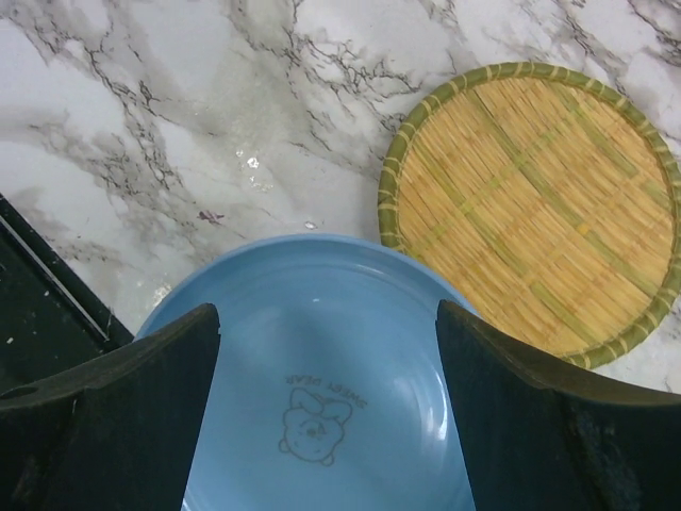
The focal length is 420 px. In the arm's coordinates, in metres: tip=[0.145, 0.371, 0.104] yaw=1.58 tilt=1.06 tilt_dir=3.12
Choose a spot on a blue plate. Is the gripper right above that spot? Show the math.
Blue plate: pixel (330, 417)
Going straight down, the gripper lands at: (325, 321)
Error right in the picture ≈ 0.003 m
Error up in the picture ≈ -0.050 m
Picture right, in the arm's axes = (cos(yaw), sin(yaw)) = (cos(1.58), sin(1.58)) = (-0.009, 1.000)
Picture up, in the arm's axes = (-sin(yaw), cos(yaw)) = (-1.000, -0.009)
Move = error right × picture right + error up × picture up = 0.003 × (-0.009, 1.000) + (-0.050) × (-1.000, -0.009) = (0.050, 0.003) m
New position = tip + move = (0.145, 0.371) + (0.050, 0.003) = (0.195, 0.374) m
Distance to move = √(0.050² + 0.003²) = 0.050 m
Lined up (within 0.02 m)? 0.050 ≥ 0.02, so no
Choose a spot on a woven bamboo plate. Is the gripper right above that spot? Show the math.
Woven bamboo plate: pixel (530, 185)
Going straight down, the gripper lands at: (325, 321)
Error right in the picture ≈ 0.122 m
Error up in the picture ≈ 0.078 m
Picture right, in the arm's axes = (cos(yaw), sin(yaw)) = (cos(1.58), sin(1.58)) = (-0.009, 1.000)
Picture up, in the arm's axes = (-sin(yaw), cos(yaw)) = (-1.000, -0.009)
Move = error right × picture right + error up × picture up = 0.122 × (-0.009, 1.000) + 0.078 × (-1.000, -0.009) = (-0.079, 0.121) m
New position = tip + move = (0.145, 0.371) + (-0.079, 0.121) = (0.066, 0.492) m
Distance to move = √((-0.079)² + 0.121²) = 0.145 m
Lined up (within 0.02 m)? 0.145 ≥ 0.02, so no
